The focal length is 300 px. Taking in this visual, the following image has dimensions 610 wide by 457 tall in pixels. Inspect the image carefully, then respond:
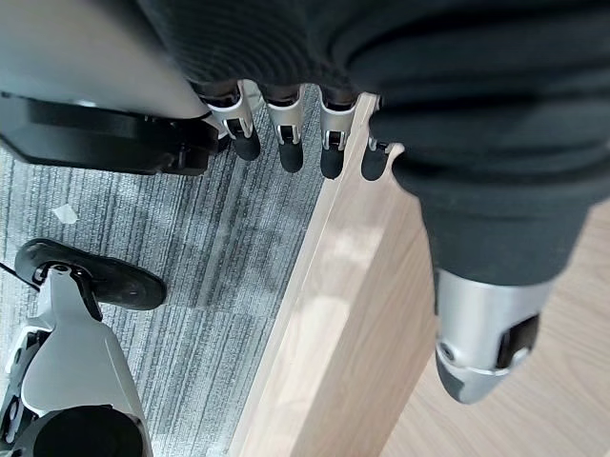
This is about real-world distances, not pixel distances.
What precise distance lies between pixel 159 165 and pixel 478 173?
0.200m

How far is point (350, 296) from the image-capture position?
0.520 metres

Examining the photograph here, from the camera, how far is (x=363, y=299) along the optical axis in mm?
528

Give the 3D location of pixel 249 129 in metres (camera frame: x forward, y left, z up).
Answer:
(0.152, 0.032, 0.059)

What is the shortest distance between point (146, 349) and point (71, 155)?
45.6cm

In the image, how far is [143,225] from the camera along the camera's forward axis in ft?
1.525

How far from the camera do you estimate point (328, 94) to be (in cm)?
12.8

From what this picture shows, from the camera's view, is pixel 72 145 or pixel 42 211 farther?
pixel 42 211

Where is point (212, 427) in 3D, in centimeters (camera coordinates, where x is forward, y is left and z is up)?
(63.1, 20.9, -38.7)

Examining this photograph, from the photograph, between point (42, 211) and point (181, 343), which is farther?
point (181, 343)

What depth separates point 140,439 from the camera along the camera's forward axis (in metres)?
0.219

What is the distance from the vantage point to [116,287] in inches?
18.45

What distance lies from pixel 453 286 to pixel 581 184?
0.029 m

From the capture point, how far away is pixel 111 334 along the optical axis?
0.332 m

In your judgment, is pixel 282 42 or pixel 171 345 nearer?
pixel 282 42

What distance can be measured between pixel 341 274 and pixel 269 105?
1.277 feet

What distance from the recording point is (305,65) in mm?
67
